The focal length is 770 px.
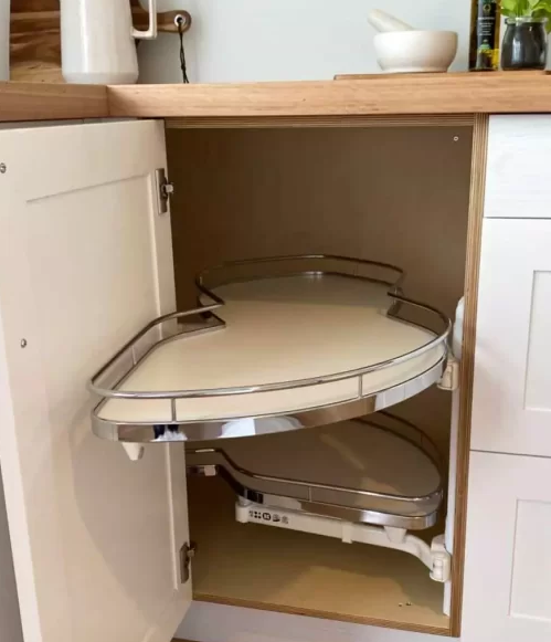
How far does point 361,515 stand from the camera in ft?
3.89

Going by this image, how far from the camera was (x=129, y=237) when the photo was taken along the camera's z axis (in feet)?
3.20

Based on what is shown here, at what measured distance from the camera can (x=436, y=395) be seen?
1565mm

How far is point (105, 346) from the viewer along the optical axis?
91cm

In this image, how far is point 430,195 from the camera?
148cm

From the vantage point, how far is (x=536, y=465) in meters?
1.01

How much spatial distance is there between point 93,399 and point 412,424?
745 mm

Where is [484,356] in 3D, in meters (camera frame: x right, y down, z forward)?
(0.27, 0.05, 1.00)

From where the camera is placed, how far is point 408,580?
1257 millimetres

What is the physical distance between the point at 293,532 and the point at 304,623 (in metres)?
0.19

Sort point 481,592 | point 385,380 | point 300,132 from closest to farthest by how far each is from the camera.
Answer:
1. point 385,380
2. point 481,592
3. point 300,132

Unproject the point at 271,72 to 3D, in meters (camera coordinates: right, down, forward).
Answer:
(-0.01, -0.46, 1.46)

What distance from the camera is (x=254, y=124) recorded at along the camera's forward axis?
3.39ft

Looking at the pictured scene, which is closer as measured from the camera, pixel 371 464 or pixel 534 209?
pixel 534 209

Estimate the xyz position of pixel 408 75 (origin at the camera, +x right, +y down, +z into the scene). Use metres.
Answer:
(0.17, -0.31, 1.00)

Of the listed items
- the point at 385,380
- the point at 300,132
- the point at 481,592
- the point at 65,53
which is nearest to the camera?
the point at 385,380

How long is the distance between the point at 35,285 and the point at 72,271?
0.27 ft

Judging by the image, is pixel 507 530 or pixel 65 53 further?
pixel 65 53

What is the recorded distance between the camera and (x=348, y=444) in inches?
56.8

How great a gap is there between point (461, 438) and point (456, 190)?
587 mm

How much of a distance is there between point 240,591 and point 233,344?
1.43 feet

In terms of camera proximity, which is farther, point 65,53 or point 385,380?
point 65,53

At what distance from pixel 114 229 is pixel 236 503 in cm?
57
